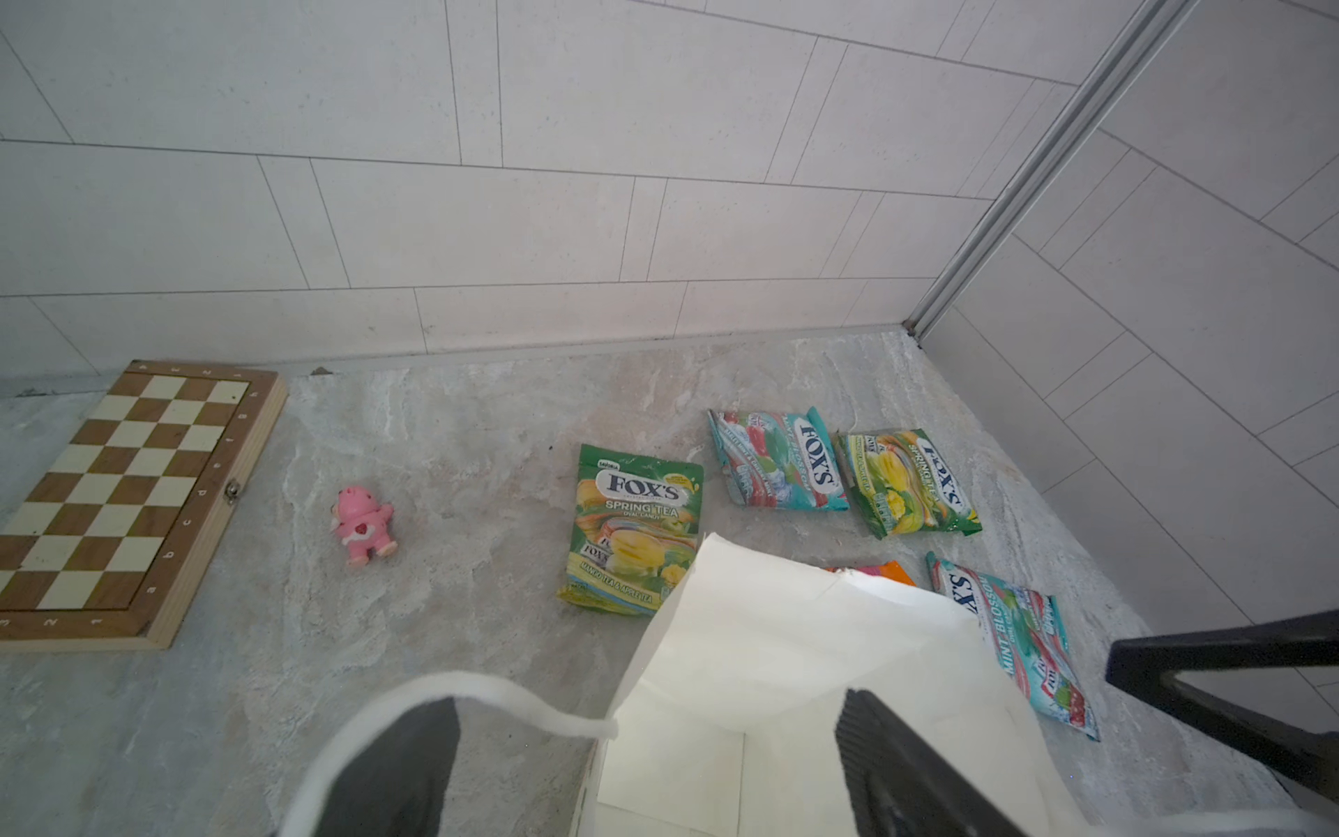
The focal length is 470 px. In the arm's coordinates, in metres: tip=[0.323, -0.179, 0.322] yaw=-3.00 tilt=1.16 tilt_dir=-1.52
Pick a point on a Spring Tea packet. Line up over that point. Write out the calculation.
Spring Tea packet: at (639, 495)
Where the gripper would land: (554, 819)
Error right in the picture ≈ 0.056 m
Error up in the picture ≈ 0.248 m
Picture right, in the arm's axes = (cos(yaw), sin(yaw)) = (cos(-3.00), sin(-3.00)) = (-0.990, -0.141)
Picture up, in the arm's axes = (-sin(yaw), cos(yaw)) = (0.141, -0.990)
Move = error right × picture right + error up × picture up = 0.056 × (-0.990, -0.141) + 0.248 × (0.141, -0.990) = (-0.020, -0.253) m
New position = tip + move = (0.323, -0.179) + (-0.020, -0.253) = (0.303, -0.432) m
Length of the move = √((-0.020)² + (-0.253)²) = 0.254 m
Lined up before moving (within 0.02 m)? 0.254 ≥ 0.02, so no
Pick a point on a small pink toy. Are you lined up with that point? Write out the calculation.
Small pink toy: at (360, 521)
Where the gripper would land: (554, 819)
Error right in the picture ≈ -0.186 m
Error up in the picture ≈ 0.188 m
Picture right, in the arm's axes = (cos(yaw), sin(yaw)) = (cos(-3.00), sin(-3.00)) = (-0.990, -0.141)
Picture up, in the arm's axes = (-sin(yaw), cos(yaw)) = (0.141, -0.990)
Move = error right × picture right + error up × picture up = -0.186 × (-0.990, -0.141) + 0.188 × (0.141, -0.990) = (0.211, -0.160) m
New position = tip + move = (0.323, -0.179) + (0.211, -0.160) = (0.534, -0.339) m
Length of the move = √(0.211² + (-0.160)²) = 0.265 m
Lined up (within 0.02 m)? 0.265 ≥ 0.02, so no
